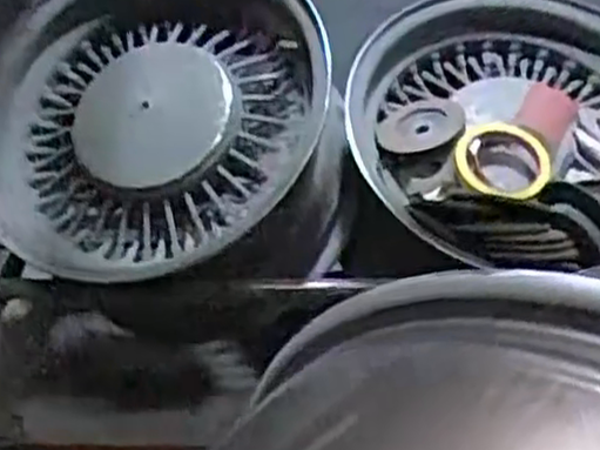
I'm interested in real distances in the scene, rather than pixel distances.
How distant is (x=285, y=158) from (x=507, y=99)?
10.58 inches

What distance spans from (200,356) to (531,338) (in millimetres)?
774

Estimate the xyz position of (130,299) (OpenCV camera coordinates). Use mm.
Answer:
(-170, 74, 872)

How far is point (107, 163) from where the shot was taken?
899mm

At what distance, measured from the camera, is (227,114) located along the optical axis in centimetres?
85.1

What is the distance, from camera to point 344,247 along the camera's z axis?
918 mm

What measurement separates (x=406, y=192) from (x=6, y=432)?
18.86 inches

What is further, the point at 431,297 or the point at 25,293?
the point at 25,293

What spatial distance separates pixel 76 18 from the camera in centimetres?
92.3

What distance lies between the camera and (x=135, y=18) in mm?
943

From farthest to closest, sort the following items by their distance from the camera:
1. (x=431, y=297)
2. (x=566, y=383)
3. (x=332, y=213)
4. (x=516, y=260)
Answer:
1. (x=332, y=213)
2. (x=516, y=260)
3. (x=431, y=297)
4. (x=566, y=383)

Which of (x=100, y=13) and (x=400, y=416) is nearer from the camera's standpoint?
(x=400, y=416)

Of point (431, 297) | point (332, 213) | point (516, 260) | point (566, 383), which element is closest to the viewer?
point (566, 383)

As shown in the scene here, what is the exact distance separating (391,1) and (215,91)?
0.57m

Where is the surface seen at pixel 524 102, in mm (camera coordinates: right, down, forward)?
(236, -128, 921)

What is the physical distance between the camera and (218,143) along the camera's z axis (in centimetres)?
83.5

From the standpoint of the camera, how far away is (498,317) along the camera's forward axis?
0.35 m

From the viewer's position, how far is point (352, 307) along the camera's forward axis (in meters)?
0.42

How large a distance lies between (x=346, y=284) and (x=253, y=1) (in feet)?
0.98

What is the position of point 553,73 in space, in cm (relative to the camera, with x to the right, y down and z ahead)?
(28.6, -17.1, 98.7)

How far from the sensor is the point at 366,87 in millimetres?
923

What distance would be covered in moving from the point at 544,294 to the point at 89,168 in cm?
64.5

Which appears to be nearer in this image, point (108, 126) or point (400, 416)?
point (400, 416)
